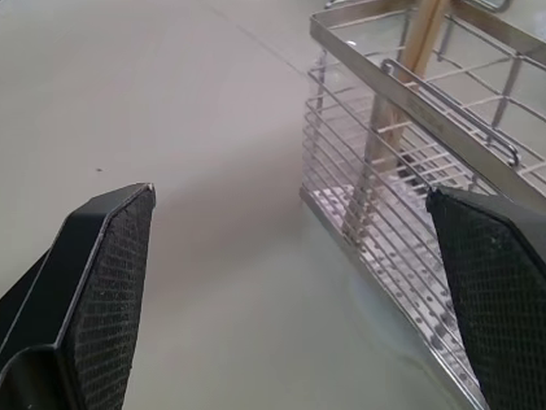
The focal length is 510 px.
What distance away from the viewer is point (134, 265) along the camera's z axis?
0.09 metres

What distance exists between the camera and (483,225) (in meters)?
0.09

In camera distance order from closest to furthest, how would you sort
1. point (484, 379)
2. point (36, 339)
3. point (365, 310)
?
1. point (36, 339)
2. point (484, 379)
3. point (365, 310)

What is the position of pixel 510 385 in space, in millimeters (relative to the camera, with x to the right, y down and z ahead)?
(33, 25, 79)

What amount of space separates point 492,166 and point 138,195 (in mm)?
156

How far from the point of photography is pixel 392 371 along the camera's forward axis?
28.2 cm

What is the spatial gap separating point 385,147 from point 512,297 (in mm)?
195

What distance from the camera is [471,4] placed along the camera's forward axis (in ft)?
0.89

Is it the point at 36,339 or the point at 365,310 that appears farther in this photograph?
the point at 365,310

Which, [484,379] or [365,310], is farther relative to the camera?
[365,310]

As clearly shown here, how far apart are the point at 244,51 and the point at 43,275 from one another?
50.0 centimetres

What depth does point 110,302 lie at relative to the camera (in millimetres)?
72

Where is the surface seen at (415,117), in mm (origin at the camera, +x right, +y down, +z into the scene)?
(65, -40, 240)

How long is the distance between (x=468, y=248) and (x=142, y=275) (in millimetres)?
57

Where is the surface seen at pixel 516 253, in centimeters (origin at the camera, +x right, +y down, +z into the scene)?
(3.4, 0.7, 7.6)

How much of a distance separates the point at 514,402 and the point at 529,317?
0.01 meters

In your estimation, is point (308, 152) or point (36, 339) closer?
point (36, 339)

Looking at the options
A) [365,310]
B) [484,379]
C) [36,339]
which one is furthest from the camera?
[365,310]

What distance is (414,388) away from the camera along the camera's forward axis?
276mm

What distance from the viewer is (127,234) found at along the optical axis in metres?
0.08

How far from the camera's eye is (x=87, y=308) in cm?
6.4

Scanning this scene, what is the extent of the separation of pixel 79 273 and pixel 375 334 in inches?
10.00

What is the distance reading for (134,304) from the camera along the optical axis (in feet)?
0.28
